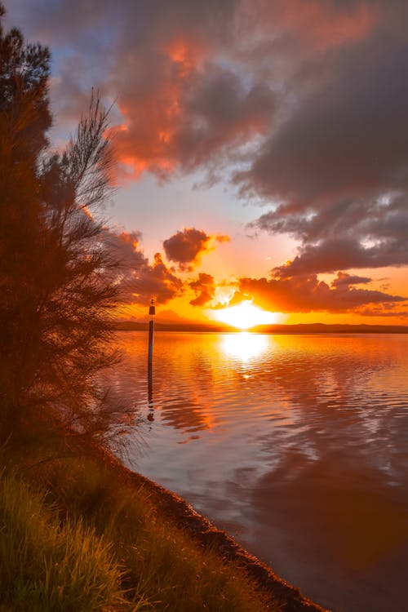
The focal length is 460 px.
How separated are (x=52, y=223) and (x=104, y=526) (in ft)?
16.8

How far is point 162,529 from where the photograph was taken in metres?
6.64

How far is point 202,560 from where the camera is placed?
621cm

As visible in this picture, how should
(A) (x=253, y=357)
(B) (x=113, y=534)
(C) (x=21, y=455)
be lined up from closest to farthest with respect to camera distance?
(B) (x=113, y=534), (C) (x=21, y=455), (A) (x=253, y=357)

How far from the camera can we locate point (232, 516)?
986 centimetres

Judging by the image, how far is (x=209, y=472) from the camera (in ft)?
41.6

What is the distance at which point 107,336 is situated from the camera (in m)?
8.49

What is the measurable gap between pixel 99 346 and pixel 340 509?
21.3 ft

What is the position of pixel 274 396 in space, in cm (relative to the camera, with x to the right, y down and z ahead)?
(397, 508, 2564)

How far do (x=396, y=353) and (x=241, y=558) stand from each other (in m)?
67.4

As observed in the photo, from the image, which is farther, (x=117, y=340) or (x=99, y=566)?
(x=117, y=340)

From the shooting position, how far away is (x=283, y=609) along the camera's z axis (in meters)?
6.04

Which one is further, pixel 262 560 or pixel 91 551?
pixel 262 560

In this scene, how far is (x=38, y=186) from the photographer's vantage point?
9055mm

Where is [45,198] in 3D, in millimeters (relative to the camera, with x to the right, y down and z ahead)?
(-3296, -2229, 9461)

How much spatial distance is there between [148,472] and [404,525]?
259 inches

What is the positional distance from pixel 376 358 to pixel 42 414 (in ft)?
183

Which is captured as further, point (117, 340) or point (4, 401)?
point (117, 340)

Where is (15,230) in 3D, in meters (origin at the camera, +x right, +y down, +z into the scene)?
(-3.19, -1.28, 7.72)

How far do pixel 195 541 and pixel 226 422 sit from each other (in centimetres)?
1151

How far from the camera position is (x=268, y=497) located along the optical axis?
1090cm

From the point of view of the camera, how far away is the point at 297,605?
618 cm

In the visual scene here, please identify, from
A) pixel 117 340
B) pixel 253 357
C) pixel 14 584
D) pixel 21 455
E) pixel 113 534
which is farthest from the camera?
pixel 253 357
